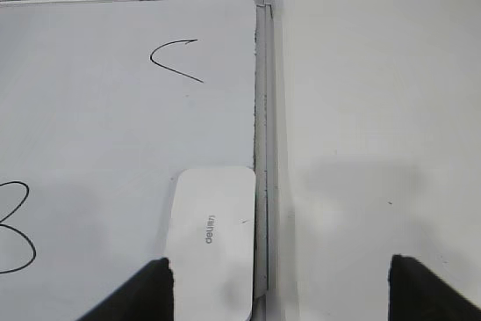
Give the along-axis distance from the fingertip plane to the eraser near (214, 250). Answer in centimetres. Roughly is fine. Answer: 15 cm
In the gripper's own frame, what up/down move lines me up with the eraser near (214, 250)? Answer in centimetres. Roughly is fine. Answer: down 8 cm
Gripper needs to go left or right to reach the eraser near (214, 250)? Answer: left
